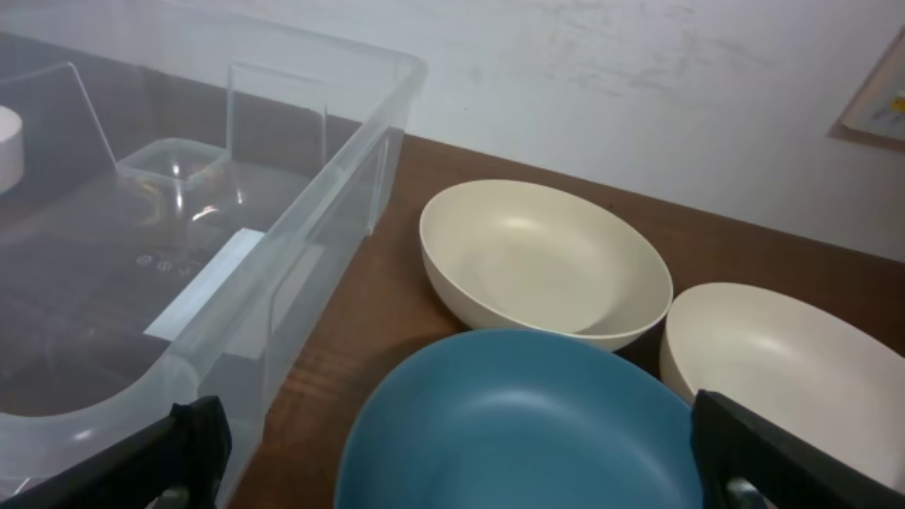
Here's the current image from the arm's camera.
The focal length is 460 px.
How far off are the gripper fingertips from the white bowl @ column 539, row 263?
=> ~34.7 centimetres.
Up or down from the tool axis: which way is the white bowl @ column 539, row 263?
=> Down.
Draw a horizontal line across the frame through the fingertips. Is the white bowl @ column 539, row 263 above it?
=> Yes.
